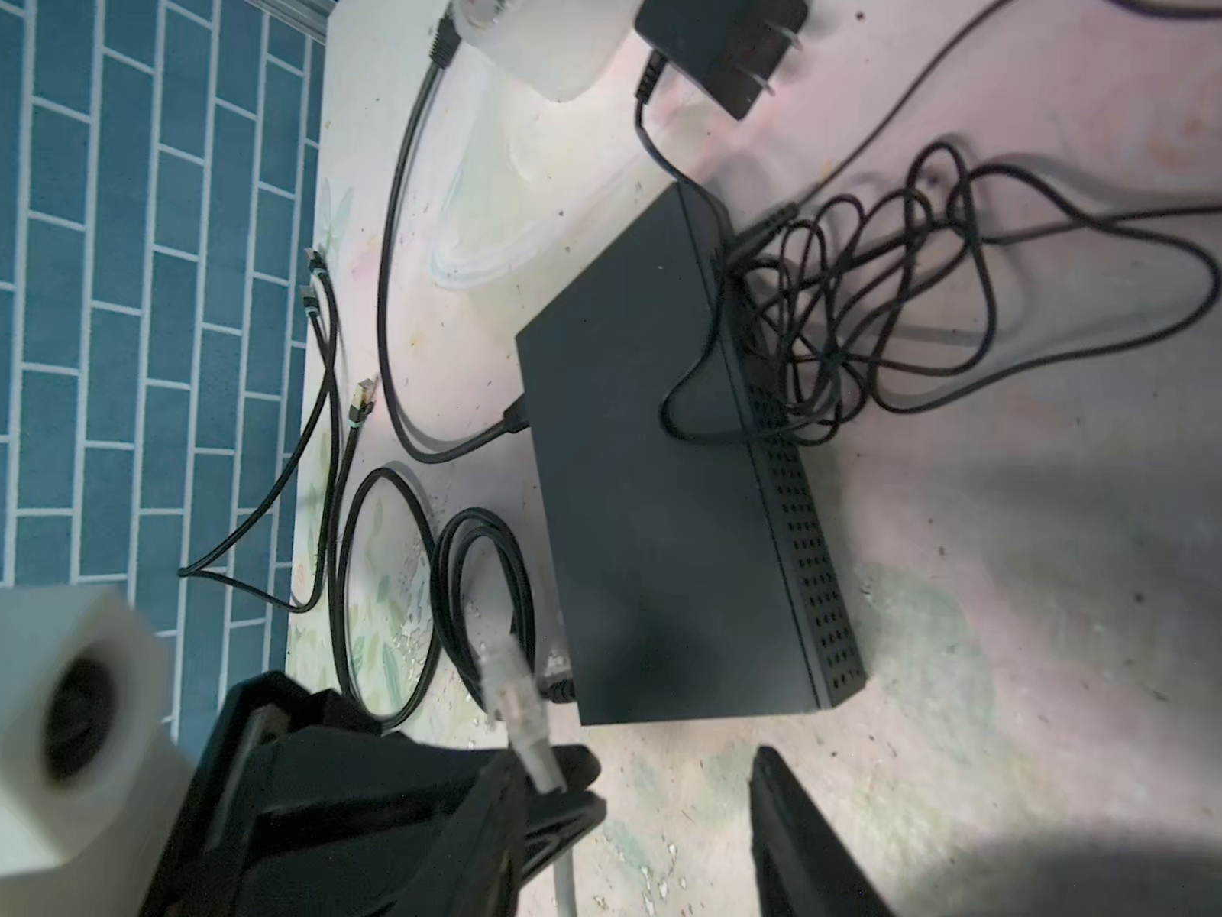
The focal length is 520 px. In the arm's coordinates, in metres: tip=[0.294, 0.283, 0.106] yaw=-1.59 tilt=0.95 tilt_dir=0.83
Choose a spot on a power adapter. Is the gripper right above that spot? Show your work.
Power adapter: pixel (725, 40)
Going straight down, the gripper lands at: (791, 700)
Gap right in the picture: about -0.013 m
Gap up in the picture: about 0.186 m
Picture right, in the arm's axes = (cos(yaw), sin(yaw)) = (cos(-1.59), sin(-1.59)) = (-0.019, -1.000)
Picture up, in the arm's axes = (-sin(yaw), cos(yaw)) = (1.000, -0.019)
Move = gap right * picture right + gap up * picture up = -0.013 * (-0.019, -1.000) + 0.186 * (1.000, -0.019) = (0.186, 0.009) m
Goal = tip + move = (0.294, 0.283) + (0.186, 0.009) = (0.480, 0.292) m
Distance to move = sqrt(0.186^2 + 0.009^2) = 0.186 m
Lined up (within 0.02 m)? 0.186 >= 0.02, so no
